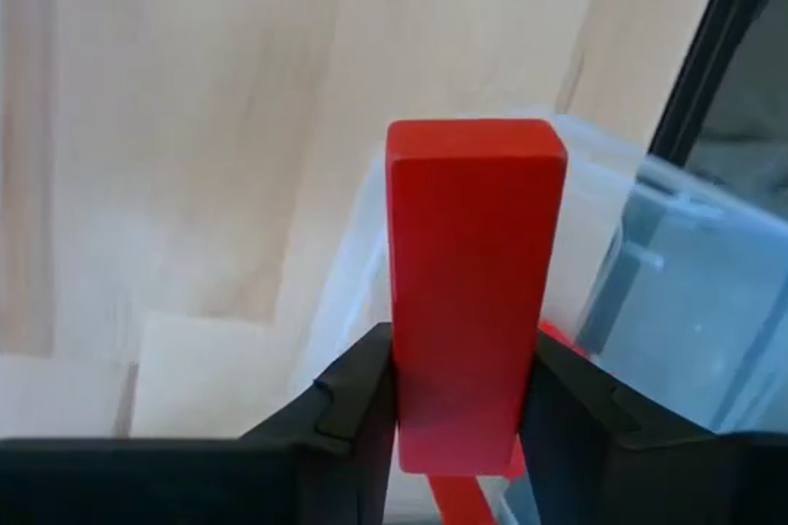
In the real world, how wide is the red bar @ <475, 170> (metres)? Just about 0.024 m.
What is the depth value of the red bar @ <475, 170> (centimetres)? About 6.7 cm.
